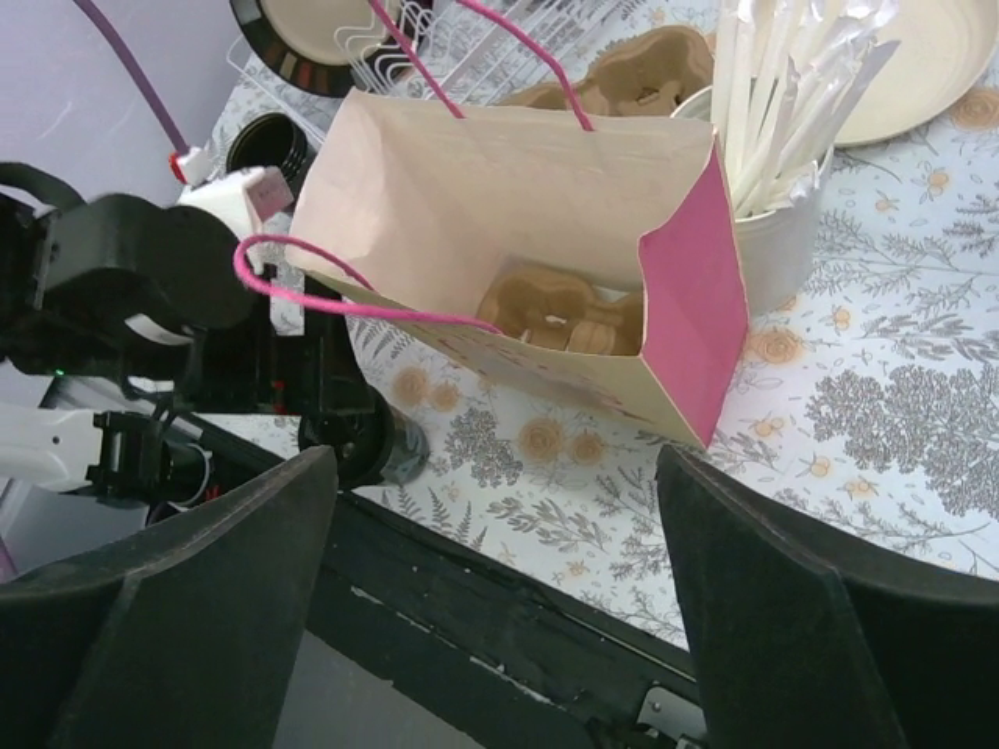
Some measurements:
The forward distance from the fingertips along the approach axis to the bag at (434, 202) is 11.3 inches.
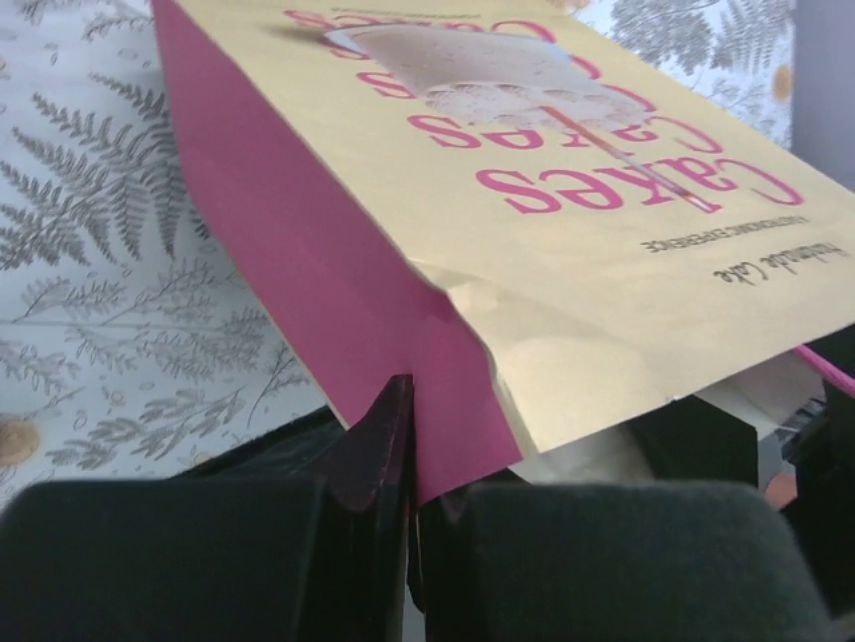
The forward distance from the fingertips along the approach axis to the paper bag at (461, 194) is 1.1 inches.
